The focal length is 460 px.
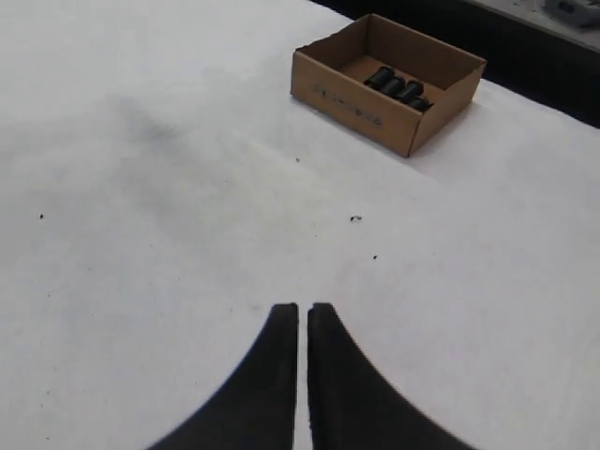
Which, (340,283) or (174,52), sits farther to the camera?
(174,52)

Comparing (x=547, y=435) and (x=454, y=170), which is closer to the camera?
(x=547, y=435)

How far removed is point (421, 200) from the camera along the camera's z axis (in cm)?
41.1

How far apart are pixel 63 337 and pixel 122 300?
0.132 ft

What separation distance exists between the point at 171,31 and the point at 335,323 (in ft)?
1.868

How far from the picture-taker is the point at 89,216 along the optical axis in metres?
0.362

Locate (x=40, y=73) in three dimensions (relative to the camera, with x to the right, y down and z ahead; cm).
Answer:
(-28.2, -14.1, 49.0)

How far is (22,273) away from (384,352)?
10.07 inches

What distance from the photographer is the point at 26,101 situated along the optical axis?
1.493 ft

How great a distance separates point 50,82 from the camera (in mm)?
480

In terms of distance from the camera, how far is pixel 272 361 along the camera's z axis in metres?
0.083

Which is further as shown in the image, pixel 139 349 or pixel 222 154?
pixel 222 154

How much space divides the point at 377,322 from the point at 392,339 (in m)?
0.015

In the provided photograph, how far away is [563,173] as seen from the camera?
455 millimetres

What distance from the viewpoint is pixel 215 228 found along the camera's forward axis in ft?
1.198

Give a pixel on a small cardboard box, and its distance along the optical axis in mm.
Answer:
(349, 101), 458 mm

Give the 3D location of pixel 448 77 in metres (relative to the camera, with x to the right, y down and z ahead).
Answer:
(0.165, -0.148, 0.527)

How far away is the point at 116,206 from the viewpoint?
37.1cm
